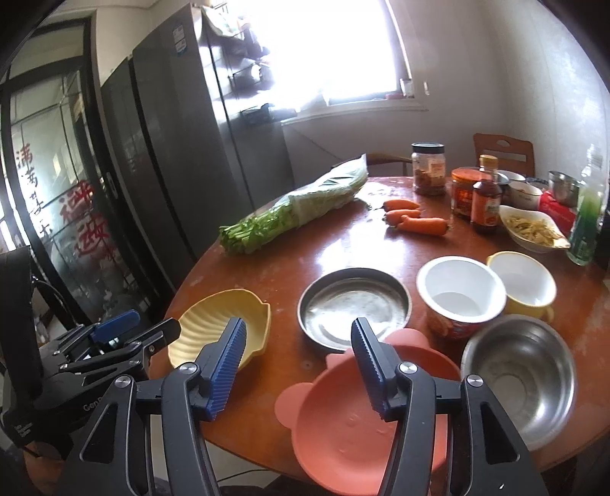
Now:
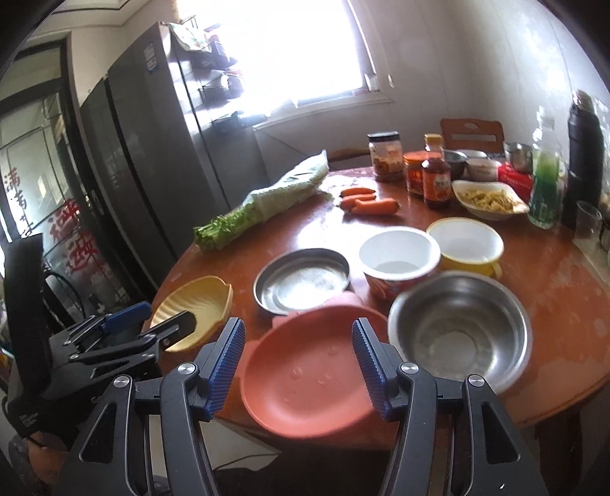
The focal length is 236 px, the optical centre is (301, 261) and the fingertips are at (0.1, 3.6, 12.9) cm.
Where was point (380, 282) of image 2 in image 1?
[447, 321]
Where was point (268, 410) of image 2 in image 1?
[322, 463]
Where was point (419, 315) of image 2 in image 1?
[481, 359]
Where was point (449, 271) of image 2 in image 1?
[512, 314]
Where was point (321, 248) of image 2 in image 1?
[372, 268]
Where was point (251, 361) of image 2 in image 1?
[305, 405]
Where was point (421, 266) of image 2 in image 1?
[485, 306]
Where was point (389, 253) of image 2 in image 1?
[451, 286]
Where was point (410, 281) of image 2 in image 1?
[478, 324]
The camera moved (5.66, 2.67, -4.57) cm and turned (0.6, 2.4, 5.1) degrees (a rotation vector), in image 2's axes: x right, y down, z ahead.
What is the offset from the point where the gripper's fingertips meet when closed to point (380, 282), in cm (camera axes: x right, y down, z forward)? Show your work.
Same point in image 1: (447, 321)
Lens distortion: too large to triangulate
Depth by eye: about 25.2 cm
Right of the camera: about 8.9 cm
Down from the camera: about 2.4 cm
From the fingertips = (right, down, depth) - fingertips = (8.9, 2.4, 25.2) - (0.1, 3.6, 12.9) = (8.8, -1.2, 12.3) cm
Between the fingers? no
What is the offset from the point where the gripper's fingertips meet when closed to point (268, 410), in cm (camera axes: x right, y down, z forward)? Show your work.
Same point in image 1: (322, 463)
Lens distortion: too large to triangulate
Depth by eye: about 17.9 cm
Right of the camera: about -2.9 cm
Down from the camera: about 13.4 cm
From the fingertips = (right, down, depth) - fingertips = (-2.9, 13.4, 17.9) - (0.1, 3.6, 12.9) = (-3.0, 9.8, 5.0) cm
Between the fingers? no
